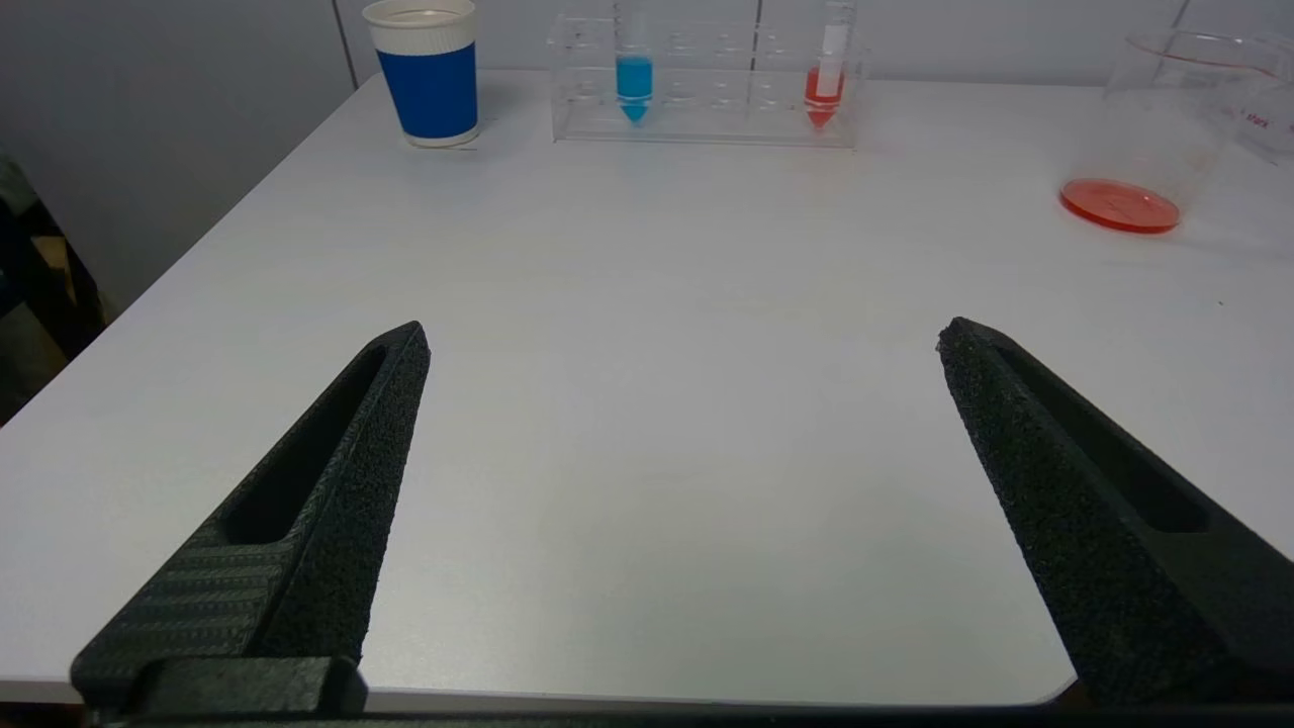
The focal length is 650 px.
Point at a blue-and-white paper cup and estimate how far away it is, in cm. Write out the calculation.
Location: (433, 77)
Edges: (385, 74), (475, 72)
Apparent span = sqrt((475 - 385)^2 + (74 - 72)^2) = 90 px
Physical span: about 6.4 cm
Depth = focal length * physical span / apparent span = 650 * 6.4 / 90 = 46.2 cm
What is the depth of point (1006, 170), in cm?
48.9
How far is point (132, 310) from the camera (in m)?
0.350
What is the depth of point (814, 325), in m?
0.345
